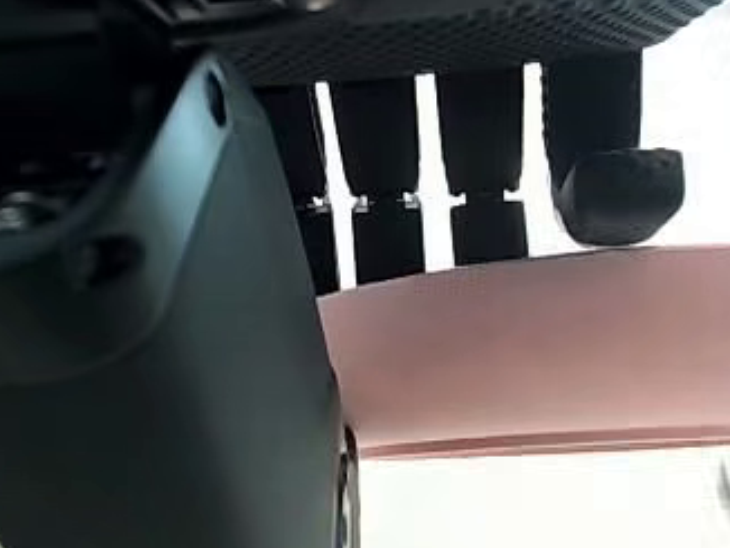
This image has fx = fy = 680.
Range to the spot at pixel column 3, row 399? 5.1 cm
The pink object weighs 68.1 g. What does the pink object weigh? 68.1 g
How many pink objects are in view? There is one pink object in view.
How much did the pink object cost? Can't tell from the photo
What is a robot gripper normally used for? Grasping and holding objects
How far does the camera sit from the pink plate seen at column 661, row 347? 8.7 cm
